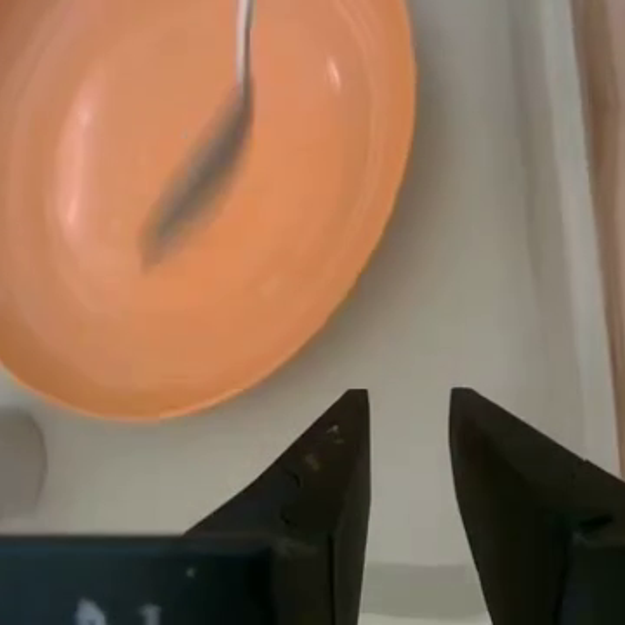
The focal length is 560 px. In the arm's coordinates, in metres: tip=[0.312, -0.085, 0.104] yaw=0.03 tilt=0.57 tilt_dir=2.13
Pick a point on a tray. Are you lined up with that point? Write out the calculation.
Tray: pixel (471, 311)
Spot straight below the gripper: (477, 405)
Gap right in the picture ~ -0.001 m
Gap up in the picture ~ 0.036 m
Picture right, in the arm's axes = (cos(yaw), sin(yaw)) = (cos(0.03), sin(0.03)) = (1.000, 0.030)
Picture up, in the arm's axes = (-sin(yaw), cos(yaw)) = (-0.030, 1.000)
Move = gap right * picture right + gap up * picture up = -0.001 * (1.000, 0.030) + 0.036 * (-0.030, 1.000) = (-0.002, 0.036) m
New position = tip + move = (0.312, -0.085) + (-0.002, 0.036) = (0.310, -0.049) m
Length of the move = sqrt((-0.002)**2 + 0.036**2) = 0.036 m
Lined up (within 0.02 m)? 0.036 >= 0.02, so no
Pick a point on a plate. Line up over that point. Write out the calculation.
Plate: pixel (89, 85)
Spot straight below the gripper: (477, 405)
Gap right in the picture ~ -0.191 m
Gap up in the picture ~ 0.163 m
Picture right, in the arm's axes = (cos(yaw), sin(yaw)) = (cos(0.03), sin(0.03)) = (1.000, 0.030)
Picture up, in the arm's axes = (-sin(yaw), cos(yaw)) = (-0.030, 1.000)
Move = gap right * picture right + gap up * picture up = -0.191 * (1.000, 0.030) + 0.163 * (-0.030, 1.000) = (-0.196, 0.157) m
New position = tip + move = (0.312, -0.085) + (-0.196, 0.157) = (0.116, 0.072) m
Length of the move = sqrt((-0.196)**2 + 0.157**2) = 0.251 m
Lined up already (within 0.02 m)? 0.251 >= 0.02, so no
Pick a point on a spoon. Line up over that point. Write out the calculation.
Spoon: pixel (198, 181)
Spot straight below the gripper: (477, 405)
Gap right in the picture ~ -0.127 m
Gap up in the picture ~ 0.105 m
Picture right, in the arm's axes = (cos(yaw), sin(yaw)) = (cos(0.03), sin(0.03)) = (1.000, 0.030)
Picture up, in the arm's axes = (-sin(yaw), cos(yaw)) = (-0.030, 1.000)
Move = gap right * picture right + gap up * picture up = -0.127 * (1.000, 0.030) + 0.105 * (-0.030, 1.000) = (-0.130, 0.101) m
New position = tip + move = (0.312, -0.085) + (-0.130, 0.101) = (0.182, 0.016) m
Length of the move = sqrt((-0.130)**2 + 0.101**2) = 0.165 m
Lined up already (within 0.02 m)? 0.165 >= 0.02, so no
